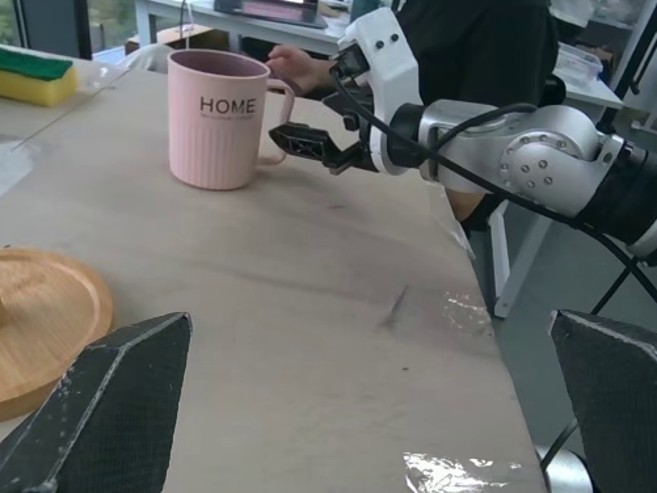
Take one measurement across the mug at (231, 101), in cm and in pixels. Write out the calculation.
Physical size ≈ 12.1 cm
Edge pixels: (231, 54), (231, 188)
Size in pixels = 188 - 54 = 134 px
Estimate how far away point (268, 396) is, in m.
0.268
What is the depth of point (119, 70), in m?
0.679
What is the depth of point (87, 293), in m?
0.290
